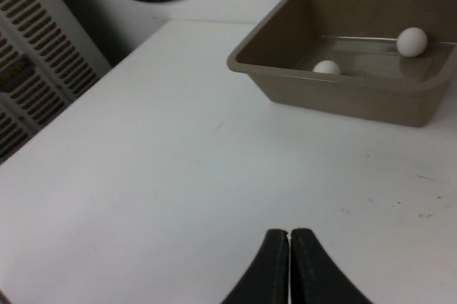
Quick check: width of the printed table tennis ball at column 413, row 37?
40 mm or so.

